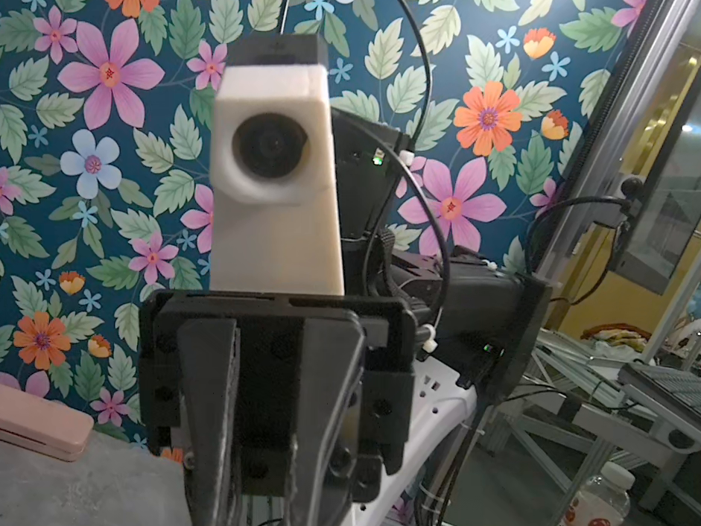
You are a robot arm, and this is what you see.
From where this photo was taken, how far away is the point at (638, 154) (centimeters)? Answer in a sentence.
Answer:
Looking through the camera, the point at (638, 154) is about 82.2 cm away.
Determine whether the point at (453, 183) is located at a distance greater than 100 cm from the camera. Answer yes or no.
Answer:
No.
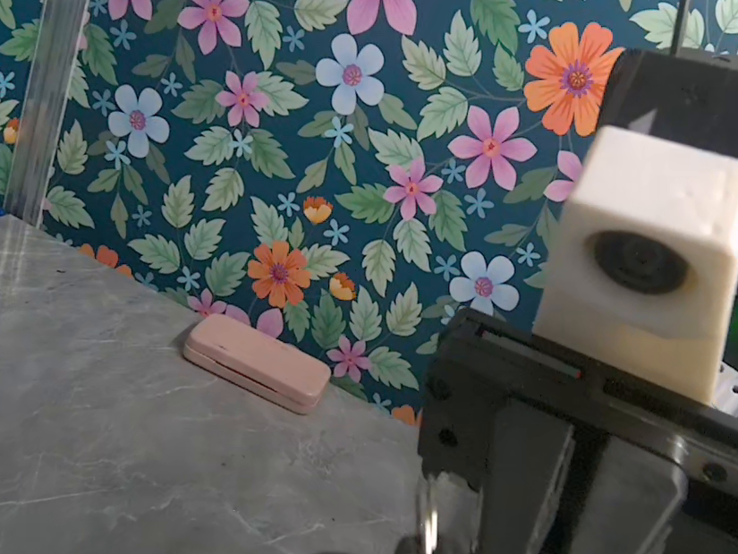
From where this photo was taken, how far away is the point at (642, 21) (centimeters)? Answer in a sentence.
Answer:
Looking through the camera, the point at (642, 21) is about 61.3 cm away.
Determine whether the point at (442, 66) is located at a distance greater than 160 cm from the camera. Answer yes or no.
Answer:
No.
